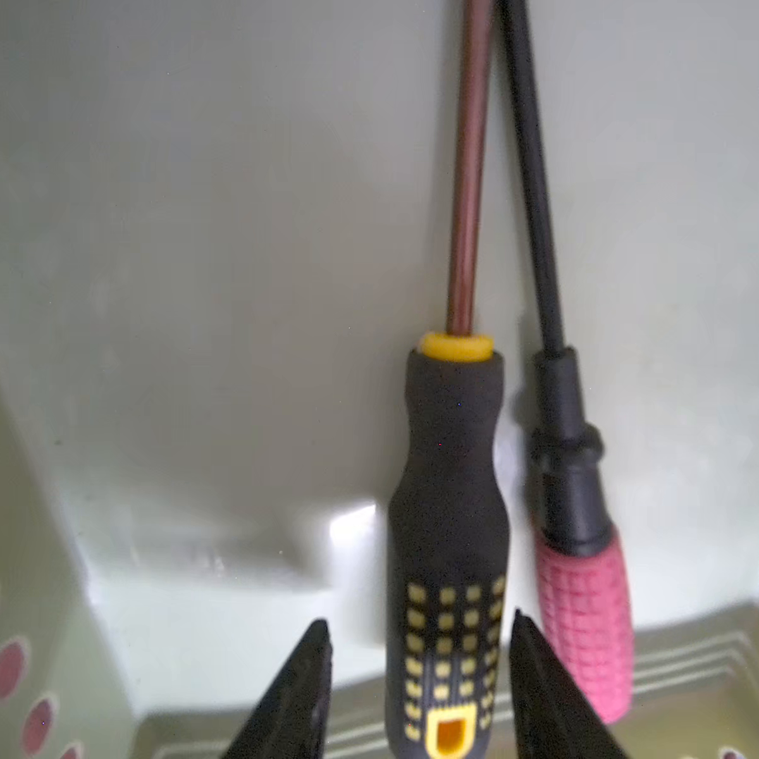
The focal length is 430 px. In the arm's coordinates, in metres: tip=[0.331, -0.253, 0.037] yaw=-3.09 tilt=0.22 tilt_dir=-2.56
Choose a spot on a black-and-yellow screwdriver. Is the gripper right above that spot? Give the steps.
Black-and-yellow screwdriver: pixel (444, 525)
Going straight down, the gripper lands at: (427, 626)
Gap right in the image ≈ 0.003 m
Gap up in the image ≈ 0.027 m
Image right, in the arm's axes = (cos(yaw), sin(yaw)) = (cos(-3.09), sin(-3.09)) = (-0.999, -0.052)
Image up, in the arm's axes = (-sin(yaw), cos(yaw)) = (0.052, -0.999)
Move = gap right × image right + gap up × image up = 0.003 × (-0.999, -0.052) + 0.027 × (0.052, -0.999) = (-0.002, -0.027) m
New position = tip + move = (0.331, -0.253) + (-0.002, -0.027) = (0.329, -0.280) m
Distance to move = √((-0.002)² + (-0.027)²) = 0.027 m
Lined up (within 0.02 m)? 0.027 ≥ 0.02, so no
